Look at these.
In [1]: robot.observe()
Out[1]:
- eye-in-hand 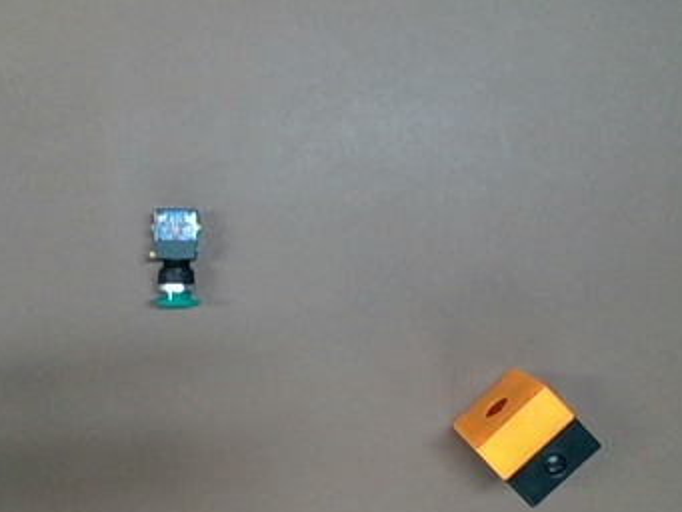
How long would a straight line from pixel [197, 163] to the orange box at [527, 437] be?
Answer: approximately 33.2 centimeters
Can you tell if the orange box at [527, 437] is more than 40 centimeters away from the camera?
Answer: yes
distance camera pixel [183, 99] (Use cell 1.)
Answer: approximately 61.9 centimeters
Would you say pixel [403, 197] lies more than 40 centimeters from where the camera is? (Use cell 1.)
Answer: yes
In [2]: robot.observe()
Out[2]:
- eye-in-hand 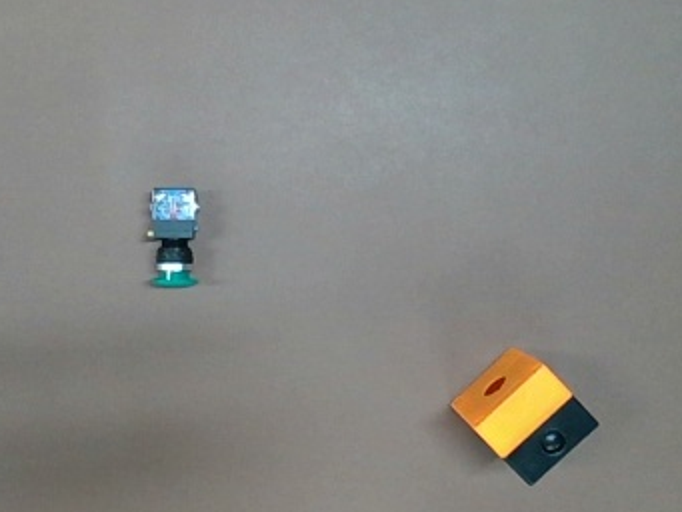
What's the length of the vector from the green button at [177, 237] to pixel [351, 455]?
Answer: approximately 23.7 centimeters
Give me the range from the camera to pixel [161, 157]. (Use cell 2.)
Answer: approximately 61.9 centimeters
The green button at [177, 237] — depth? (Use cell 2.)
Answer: approximately 60.1 centimeters
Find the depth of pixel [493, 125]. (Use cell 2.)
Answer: approximately 64.7 centimeters
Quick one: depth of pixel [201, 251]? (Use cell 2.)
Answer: approximately 62.9 centimeters
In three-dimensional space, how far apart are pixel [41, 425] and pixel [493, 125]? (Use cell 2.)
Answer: approximately 44.8 centimeters
